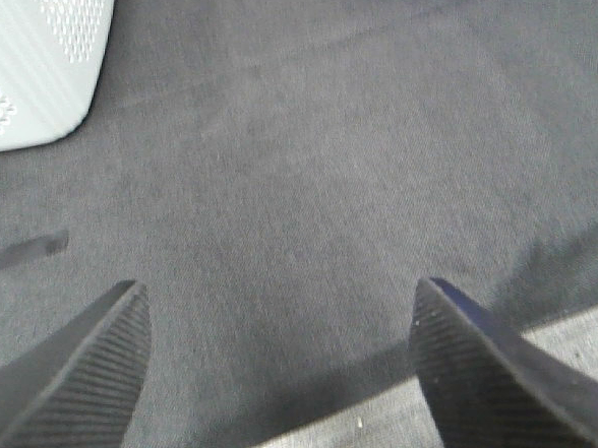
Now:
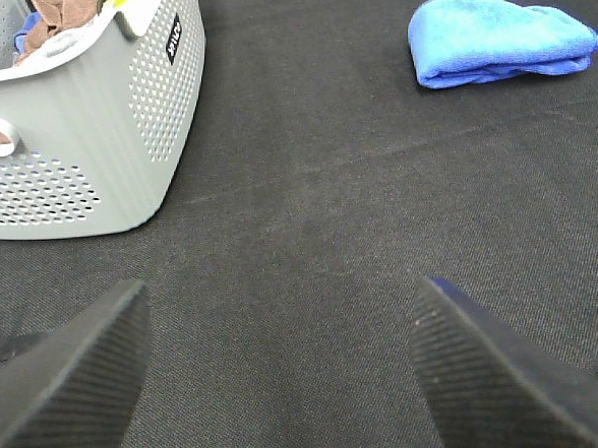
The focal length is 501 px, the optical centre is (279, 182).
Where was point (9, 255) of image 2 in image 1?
out of view
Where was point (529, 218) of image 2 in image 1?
[473, 105]
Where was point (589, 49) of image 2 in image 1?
out of view
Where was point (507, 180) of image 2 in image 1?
[454, 66]
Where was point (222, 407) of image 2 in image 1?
[176, 314]
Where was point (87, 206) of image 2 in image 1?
[3, 118]
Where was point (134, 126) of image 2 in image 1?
[44, 23]
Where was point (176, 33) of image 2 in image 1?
out of view
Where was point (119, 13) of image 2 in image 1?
out of view
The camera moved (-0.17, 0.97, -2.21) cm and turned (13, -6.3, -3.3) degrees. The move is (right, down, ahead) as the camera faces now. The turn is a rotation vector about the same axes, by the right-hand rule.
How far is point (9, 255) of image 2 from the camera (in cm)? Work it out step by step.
Same point in image 1: out of view, so can't triangulate
Depth ≈ 44.8 cm
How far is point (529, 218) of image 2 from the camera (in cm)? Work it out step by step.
Same point in image 1: (473, 105)
Lens distortion: small
With the camera's turn undone = (473, 105) rotated by (-13, 6.3, 3.3) degrees = (539, 232)
Disparity in y = 232 - 218 = 14 px
Pixels from centre = 232 - 182 = 50 px
Depth = (focal length · move down - pixels from centre · move ahead) / disparity = (501 · 0.97 - 50 · (-2.21)) / 14 = (485.97 - (-110.5)) / 14 = 596.47 / 14 = 42.6 cm
